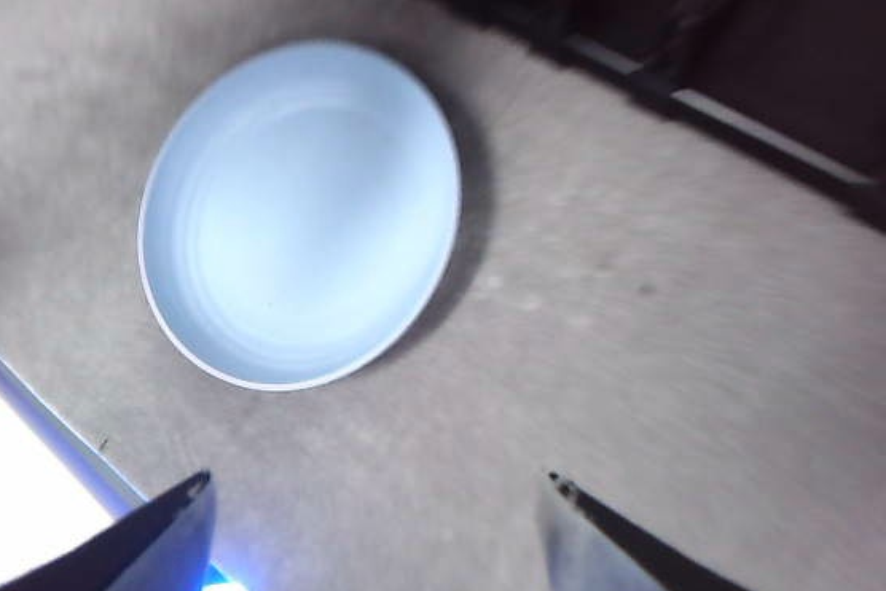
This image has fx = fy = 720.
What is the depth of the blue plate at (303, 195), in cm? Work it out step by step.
Real size ≈ 19.9 cm
Edges: (218, 377), (379, 55)
Size in pixels = √((379 − 218)² + (377 − 55)²) = 360 px
Distance from the camera = focal length × real size ÷ size in pixels = 720 × 19.9 ÷ 360 = 39.8 cm
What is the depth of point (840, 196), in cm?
32.1
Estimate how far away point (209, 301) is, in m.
0.43
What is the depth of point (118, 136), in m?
0.48
